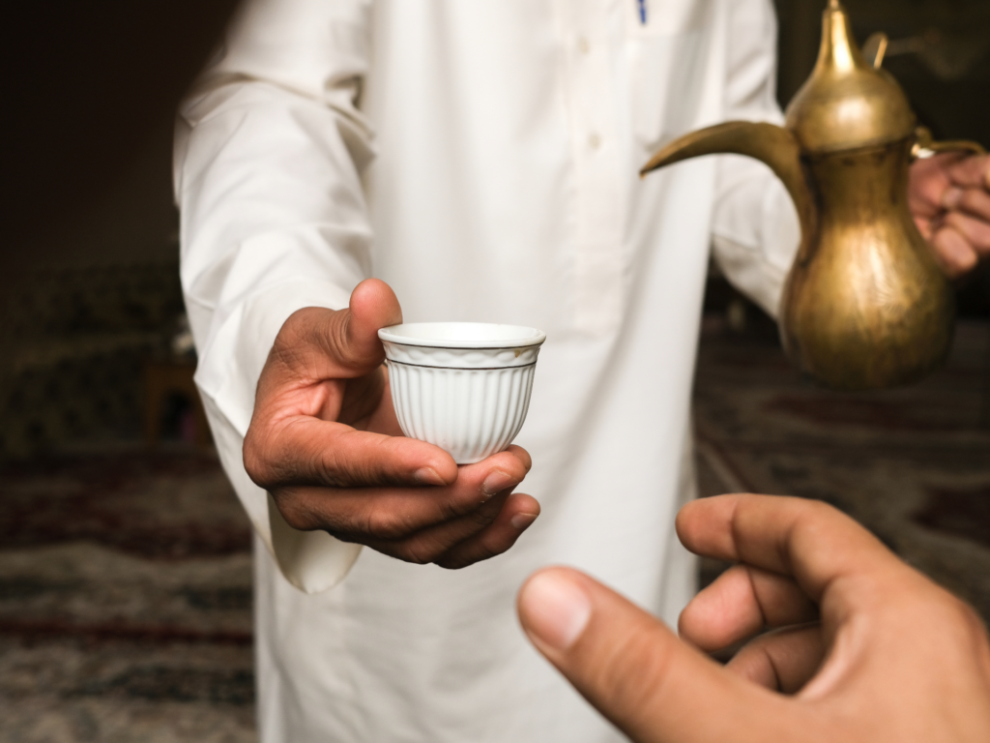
(1) Compared to 10 cm, is the small white ceramic cup wider? Answer yes or no.
Solution: no
(2) Depth-wise, the cup rim or the dallah curved spout: which comes first? Use a full sentence.
Solution: Looking at the cup rim and the dallah curved spout, the camera sits closer to the cup rim.
(3) What's the camera depth reading for the small white ceramic cup? [cm] Use a full sentence.
Solution: The distance from the camera to the small white ceramic cup is 48.5 cm.
(4) Please determine how far apart the cup rim @ (461, 336) and the dallah curved spout @ (752, 147) are. [cm] Use a full sentence.
Solution: Between the cup rim @ (461, 336) and the dallah curved spout @ (752, 147), the distance is 21.4 cm.
(5) What is the longest measurement of the cup rim? [cm] Use a full sentence.
Solution: The maximum extent of the cup rim is roughly 6.8 cm.
